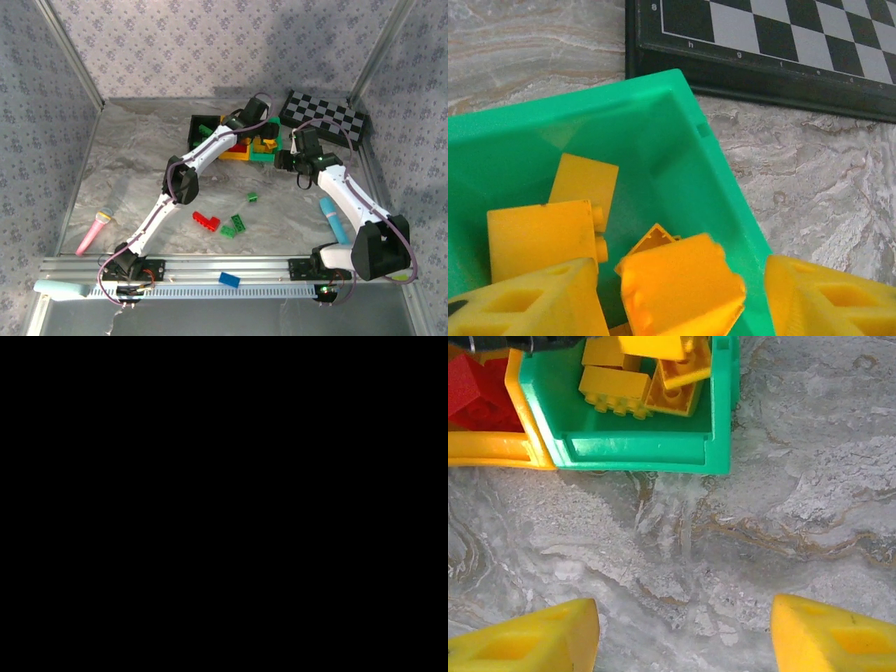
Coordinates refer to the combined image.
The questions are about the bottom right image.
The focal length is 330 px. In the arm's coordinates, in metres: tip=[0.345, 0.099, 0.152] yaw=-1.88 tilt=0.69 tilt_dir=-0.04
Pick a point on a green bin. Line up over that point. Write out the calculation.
Green bin: pixel (638, 449)
Spot straight below the gripper: (728, 582)
Gap right in the image ≈ -0.048 m
Gap up in the image ≈ 0.083 m
Image right, in the arm's axes = (cos(yaw), sin(yaw)) = (cos(-1.88), sin(-1.88)) = (-0.304, -0.953)
Image up, in the arm's axes = (-sin(yaw), cos(yaw)) = (0.953, -0.304)
Move = gap right × image right + gap up × image up = -0.048 × (-0.304, -0.953) + 0.083 × (0.953, -0.304) = (0.094, 0.021) m
Target = tip + move = (0.345, 0.099) + (0.094, 0.021) = (0.439, 0.120) m
Distance to move = √(0.094² + 0.021²) = 0.096 m
Lined up before the move (within 0.02 m)? 0.096 ≥ 0.02, so no
